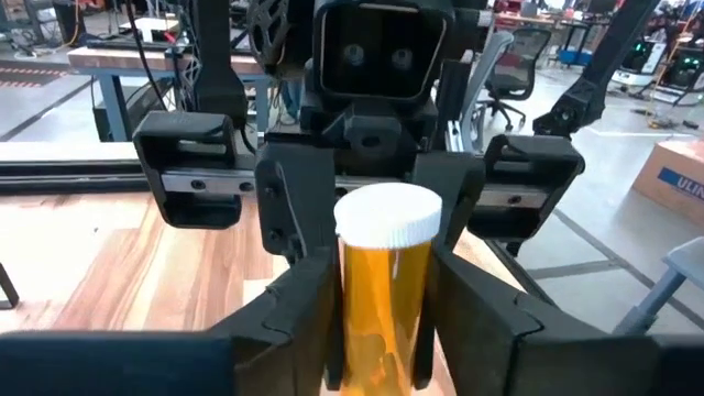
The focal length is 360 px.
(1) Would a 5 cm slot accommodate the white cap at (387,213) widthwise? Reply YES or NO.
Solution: YES
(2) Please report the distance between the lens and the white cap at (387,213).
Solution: It's about 92 mm away.
